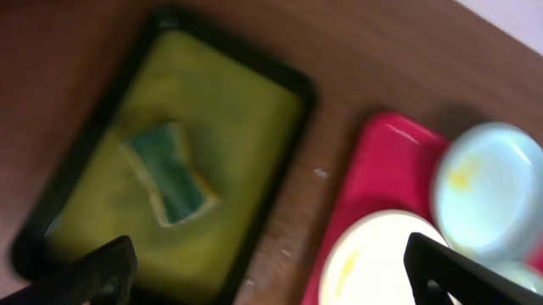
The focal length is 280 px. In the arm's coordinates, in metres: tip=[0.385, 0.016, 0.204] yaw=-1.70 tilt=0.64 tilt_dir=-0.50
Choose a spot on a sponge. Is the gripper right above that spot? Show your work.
Sponge: at (181, 195)
Where the gripper would land: (220, 208)
Offset right in the picture ≈ -0.039 m
Offset up in the picture ≈ 0.014 m
Picture right, in the arm's axes = (cos(yaw), sin(yaw)) = (cos(-1.70), sin(-1.70)) = (-0.129, -0.992)
Picture up, in the arm's axes = (-sin(yaw), cos(yaw)) = (0.992, -0.129)
Move = offset right × picture right + offset up × picture up = -0.039 × (-0.129, -0.992) + 0.014 × (0.992, -0.129) = (0.019, 0.037) m
New position = tip + move = (0.385, 0.016) + (0.019, 0.037) = (0.404, 0.053) m
Length of the move = √(0.019² + 0.037²) = 0.042 m
Lined up (within 0.02 m)? 0.042 ≥ 0.02, so no
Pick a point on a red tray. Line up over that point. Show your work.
Red tray: at (399, 151)
Where the gripper would land: (220, 208)
Offset right in the picture ≈ 0.228 m
Offset up in the picture ≈ 0.073 m
Picture right, in the arm's axes = (cos(yaw), sin(yaw)) = (cos(-1.70), sin(-1.70)) = (-0.129, -0.992)
Picture up, in the arm's axes = (-sin(yaw), cos(yaw)) = (0.992, -0.129)
Move = offset right × picture right + offset up × picture up = 0.228 × (-0.129, -0.992) + 0.073 × (0.992, -0.129) = (0.043, -0.236) m
New position = tip + move = (0.385, 0.016) + (0.043, -0.236) = (0.428, -0.220) m
Length of the move = √(0.043² + (-0.236)²) = 0.240 m
Lined up before the move (within 0.02 m)? 0.240 ≥ 0.02, so no
